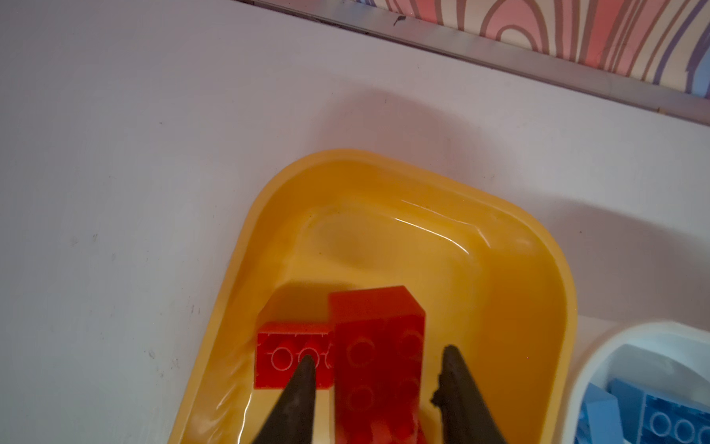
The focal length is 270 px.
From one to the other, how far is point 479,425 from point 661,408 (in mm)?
208

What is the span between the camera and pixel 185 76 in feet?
0.646

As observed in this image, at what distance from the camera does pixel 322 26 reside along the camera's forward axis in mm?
204

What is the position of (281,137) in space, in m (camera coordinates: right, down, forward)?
(-0.054, -0.058, 0.195)

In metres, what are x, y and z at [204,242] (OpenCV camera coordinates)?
(-0.106, 0.013, 0.188)

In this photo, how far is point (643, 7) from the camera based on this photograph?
0.179 meters

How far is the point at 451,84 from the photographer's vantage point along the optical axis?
0.676 ft

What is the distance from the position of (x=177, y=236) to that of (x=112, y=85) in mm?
116

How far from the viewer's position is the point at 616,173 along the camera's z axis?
0.670 feet

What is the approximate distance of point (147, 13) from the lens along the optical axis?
0.657ft

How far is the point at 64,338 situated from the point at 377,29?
0.313 meters

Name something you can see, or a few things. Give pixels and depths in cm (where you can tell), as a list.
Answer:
- red lego (379, 359)
- yellow-orange container (260, 219): 12.6 cm

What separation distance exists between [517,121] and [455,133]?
51 mm

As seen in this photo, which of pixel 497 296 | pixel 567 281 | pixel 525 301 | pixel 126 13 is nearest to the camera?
pixel 567 281

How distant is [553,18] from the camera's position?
199 millimetres

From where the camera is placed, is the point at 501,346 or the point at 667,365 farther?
the point at 667,365

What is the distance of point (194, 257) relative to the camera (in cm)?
18.7
